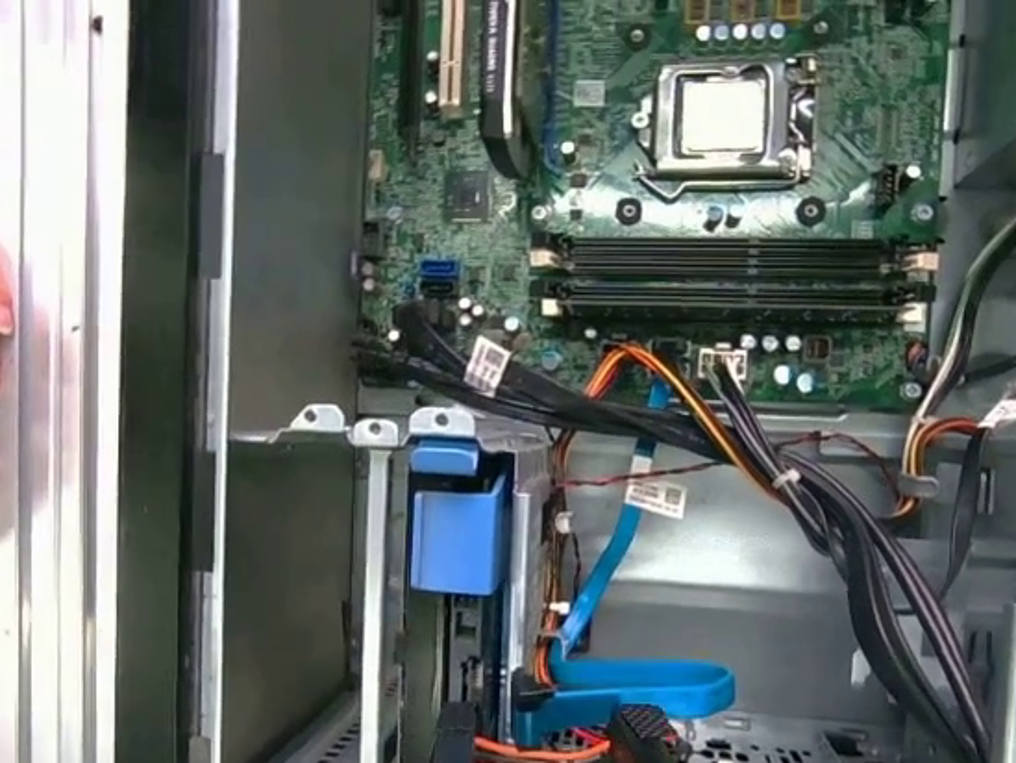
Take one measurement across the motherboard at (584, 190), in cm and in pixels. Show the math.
True size ≈ 24.6 cm
Opposite edges: (367, 181), (940, 207)
Size in pixels = √((940 − 367)² + (207 − 181)²) = 574 px
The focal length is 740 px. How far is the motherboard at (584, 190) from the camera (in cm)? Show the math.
Depth = focal length × true size ÷ size in pixels = 740 × 24.6 ÷ 574 = 31.7 cm
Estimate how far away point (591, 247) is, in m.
0.32
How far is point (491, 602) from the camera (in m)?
0.20
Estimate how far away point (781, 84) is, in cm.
30.3
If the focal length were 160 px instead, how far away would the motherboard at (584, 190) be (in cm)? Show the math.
Depth = focal length × true size ÷ size in pixels = 160 × 24.6 ÷ 574 = 6.9 cm
